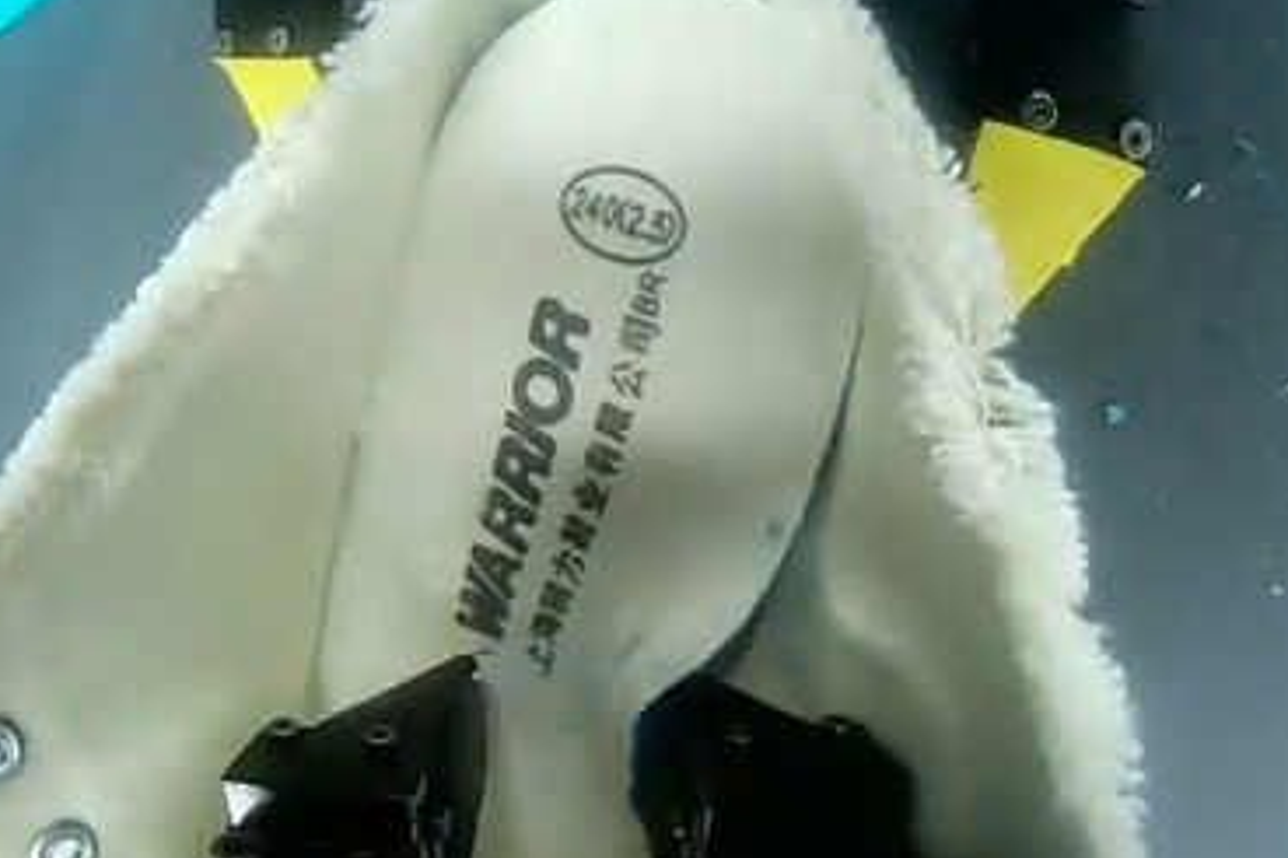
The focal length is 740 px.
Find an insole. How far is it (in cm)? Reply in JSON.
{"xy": [624, 306], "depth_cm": 9.4}
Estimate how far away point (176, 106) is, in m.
0.163
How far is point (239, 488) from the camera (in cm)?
8.8
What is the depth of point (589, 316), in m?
0.096
